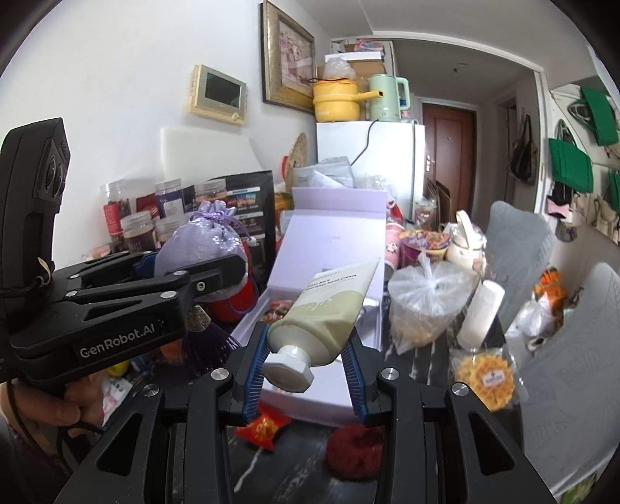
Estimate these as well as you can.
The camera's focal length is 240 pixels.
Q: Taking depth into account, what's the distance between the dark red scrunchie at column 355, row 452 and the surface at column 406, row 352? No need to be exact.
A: Roughly 0.22 metres.
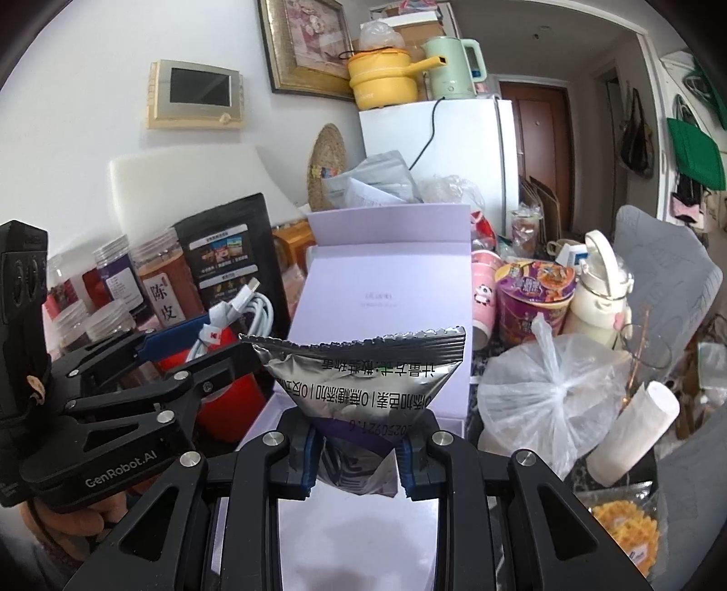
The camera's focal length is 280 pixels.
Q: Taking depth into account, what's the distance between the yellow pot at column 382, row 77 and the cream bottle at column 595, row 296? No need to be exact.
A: Roughly 0.84 metres.
